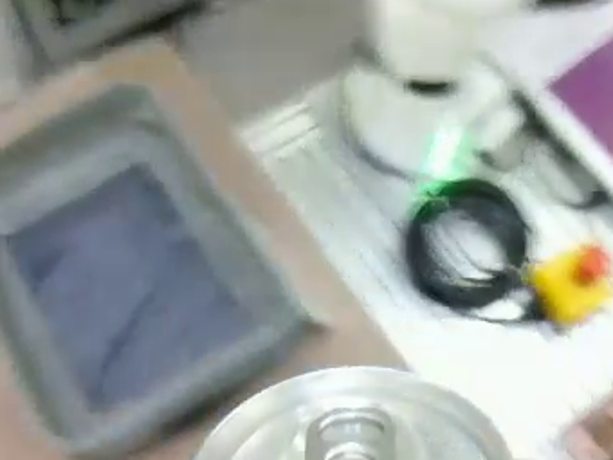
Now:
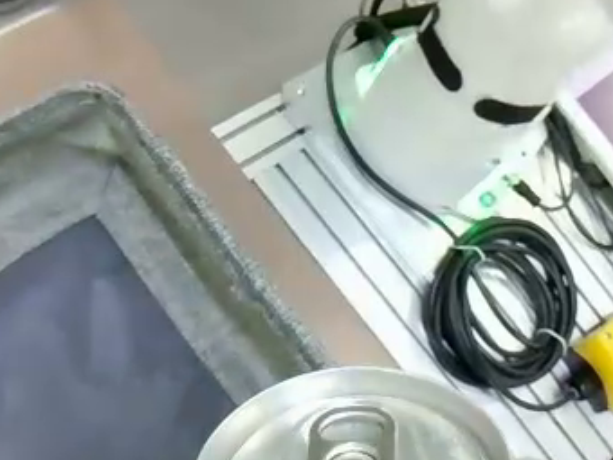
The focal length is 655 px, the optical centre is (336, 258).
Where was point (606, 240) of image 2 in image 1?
[578, 200]
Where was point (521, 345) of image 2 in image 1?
[482, 274]
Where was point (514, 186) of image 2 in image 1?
[480, 156]
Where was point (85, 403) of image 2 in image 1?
[128, 261]
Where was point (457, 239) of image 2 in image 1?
[427, 193]
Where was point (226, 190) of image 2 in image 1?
[228, 146]
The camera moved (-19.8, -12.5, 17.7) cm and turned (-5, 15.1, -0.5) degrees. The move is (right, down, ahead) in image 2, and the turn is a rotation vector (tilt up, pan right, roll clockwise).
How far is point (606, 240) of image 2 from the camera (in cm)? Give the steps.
Match in image 1: (578, 200)
Lens distortion: too large to triangulate
Estimated depth ≈ 65.7 cm
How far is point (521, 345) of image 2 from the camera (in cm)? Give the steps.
Match in image 1: (482, 274)
Lens distortion: too large to triangulate
Estimated depth ≈ 56.9 cm
